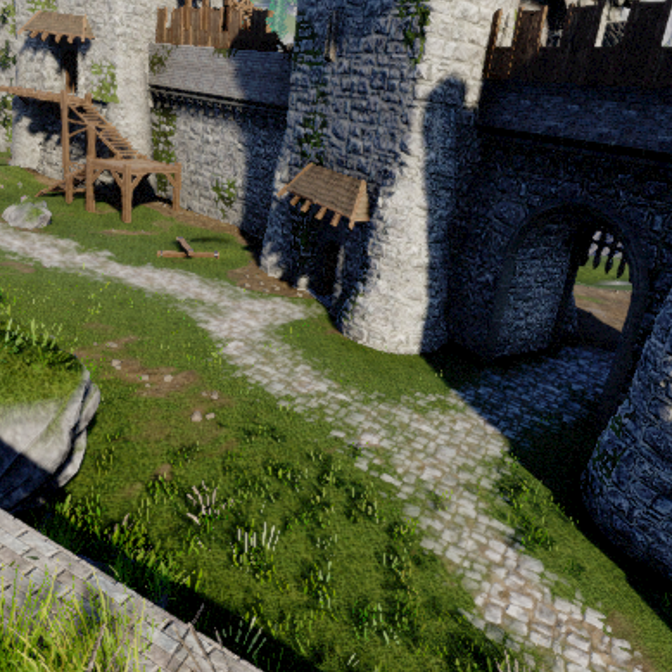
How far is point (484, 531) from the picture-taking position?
12463mm

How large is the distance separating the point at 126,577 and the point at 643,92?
53.6 ft

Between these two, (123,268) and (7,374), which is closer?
(7,374)

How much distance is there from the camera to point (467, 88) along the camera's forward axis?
18.4m

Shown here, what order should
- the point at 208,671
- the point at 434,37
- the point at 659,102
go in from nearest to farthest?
the point at 208,671 → the point at 659,102 → the point at 434,37

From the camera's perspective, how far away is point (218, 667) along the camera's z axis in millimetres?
3812

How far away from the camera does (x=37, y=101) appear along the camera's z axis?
38.9 metres

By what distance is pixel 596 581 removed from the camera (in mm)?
11458

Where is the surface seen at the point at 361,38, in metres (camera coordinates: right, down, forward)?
(1.01, -11.25, 19.94)

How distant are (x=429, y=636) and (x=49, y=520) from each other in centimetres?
697

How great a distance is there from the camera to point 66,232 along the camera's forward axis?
29.6m

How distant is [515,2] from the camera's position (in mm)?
17892

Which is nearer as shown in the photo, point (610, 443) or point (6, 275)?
point (610, 443)

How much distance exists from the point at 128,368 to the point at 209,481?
594 centimetres

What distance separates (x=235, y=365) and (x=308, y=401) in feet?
10.1

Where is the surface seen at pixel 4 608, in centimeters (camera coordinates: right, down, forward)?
(-228, 187, 417)

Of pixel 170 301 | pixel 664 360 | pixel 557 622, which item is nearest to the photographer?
pixel 557 622

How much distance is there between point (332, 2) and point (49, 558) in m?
22.7

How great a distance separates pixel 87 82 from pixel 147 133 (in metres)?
4.94

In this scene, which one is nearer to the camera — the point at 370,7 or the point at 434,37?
the point at 434,37

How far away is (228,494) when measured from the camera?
500 inches

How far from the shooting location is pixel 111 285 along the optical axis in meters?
23.6

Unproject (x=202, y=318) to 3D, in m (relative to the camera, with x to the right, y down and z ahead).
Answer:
(-5.01, -0.76, 21.50)
